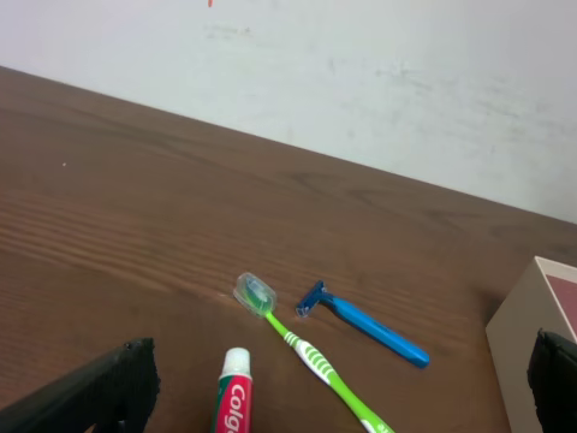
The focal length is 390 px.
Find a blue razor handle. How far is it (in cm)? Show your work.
Position in the image: (348, 312)
Endpoints: (324, 297), (427, 362)
Span in the image = sqrt((427 - 324)^2 + (362 - 297)^2) = 122 px
True span: about 9.8 cm
Distance from the camera = focal length * true span / span in the image = 390 * 9.8 / 122 = 31.3 cm
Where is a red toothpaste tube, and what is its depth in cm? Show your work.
Position in the image: (235, 383)
Endpoints: (219, 389), (252, 392)
Span in the image = sqrt((252 - 219)^2 + (392 - 389)^2) = 33 px
True span: about 1.9 cm
Distance from the camera = focal length * true span / span in the image = 390 * 1.9 / 33 = 22.5 cm
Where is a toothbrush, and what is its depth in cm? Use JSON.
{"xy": [254, 294], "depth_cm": 31.5}
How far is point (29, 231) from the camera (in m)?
0.325
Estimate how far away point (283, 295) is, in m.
0.342
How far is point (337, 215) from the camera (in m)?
0.478
